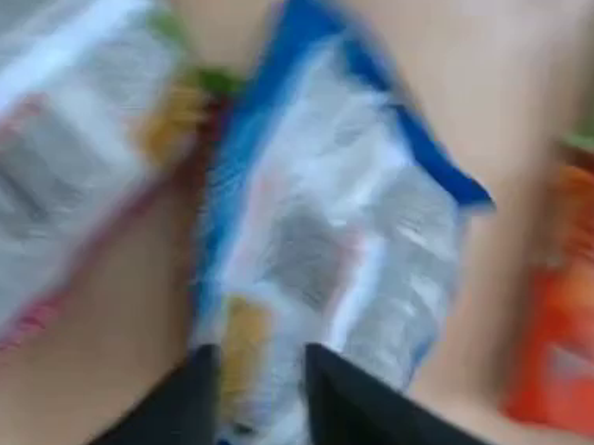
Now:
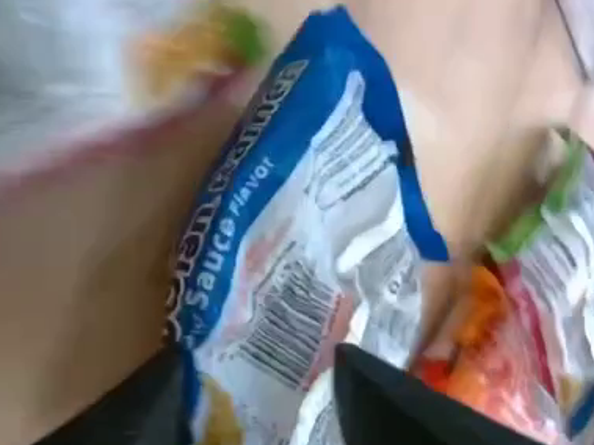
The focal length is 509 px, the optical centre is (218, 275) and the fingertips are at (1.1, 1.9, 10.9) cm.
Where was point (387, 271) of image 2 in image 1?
[403, 211]
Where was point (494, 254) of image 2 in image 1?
[579, 145]
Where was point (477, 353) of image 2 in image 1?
[587, 250]
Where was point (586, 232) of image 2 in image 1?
out of view
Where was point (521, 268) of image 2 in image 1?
out of view
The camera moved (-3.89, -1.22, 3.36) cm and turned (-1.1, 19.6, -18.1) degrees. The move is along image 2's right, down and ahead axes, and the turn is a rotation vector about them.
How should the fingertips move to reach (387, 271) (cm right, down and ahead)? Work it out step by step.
In image 1: (403, 211)
Lens distortion: small
Corrected for the turn = (403, 211) rotated by (1.1, -19.6, 18.1) degrees = (235, 236)
Disparity in x = 235 − 387 = -152 px
Pixels from centre = 235 − 218 = 17 px
Depth = (focal length × move right − pixels from centre × move ahead) ÷ disparity = (509 × (-3.89) − 17 × 3.36) ÷ (-152) = (-1980.01 − 57.12) ÷ (-152) = -2037.13 ÷ (-152) = 13.4 cm
Right of the camera = (x − centre x) × depth ÷ focal length = (387 − 218) × 13.4 ÷ 509 = 4.4 cm
Down from the camera = (y − centre y) × depth ÷ focal length = (271 − 275) × 13.4 ÷ 509 = -0.1 cm
From the fingertips = (right, down, depth) − fingertips = (4.4, -0.1, 13.4) − (1.1, 1.9, 10.9) = (3.3, -2.0, 2.5) cm
Would the fingertips close on that exact spot? no
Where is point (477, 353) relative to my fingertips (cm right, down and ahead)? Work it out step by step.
In image 1: (587, 250)
Lens distortion: small
Corrected for the turn = (587, 250) rotated by (1.1, -19.6, 18.1) degrees = (362, 318)
Disparity in x = 362 − 477 = -115 px
Pixels from centre = 362 − 218 = 144 px
Depth = (focal length × move right − pixels from centre × move ahead) ÷ disparity = (509 × (-3.89) − 144 × 3.36) ÷ (-115) = (-1980.01 − 483.84) ÷ (-115) = -2463.85 ÷ (-115) = 21.4 cm
Right of the camera = (x − centre x) × depth ÷ focal length = (477 − 218) × 21.4 ÷ 509 = 10.9 cm
Down from the camera = (y − centre y) × depth ÷ focal length = (353 − 275) × 21.4 ÷ 509 = 3.3 cm
From the fingertips = (right, down, depth) − fingertips = (10.9, 3.3, 21.4) − (1.1, 1.9, 10.9) = (9.8, 1.4, 10.5) cm
Would the fingertips close on that exact spot? no
